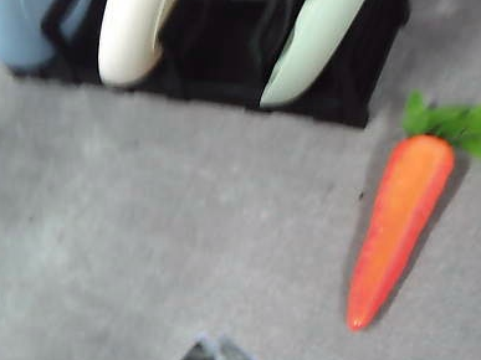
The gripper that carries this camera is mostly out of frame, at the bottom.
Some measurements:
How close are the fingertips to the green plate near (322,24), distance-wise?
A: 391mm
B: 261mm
B

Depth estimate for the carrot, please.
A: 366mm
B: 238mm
A

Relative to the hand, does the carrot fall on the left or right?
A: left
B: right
B

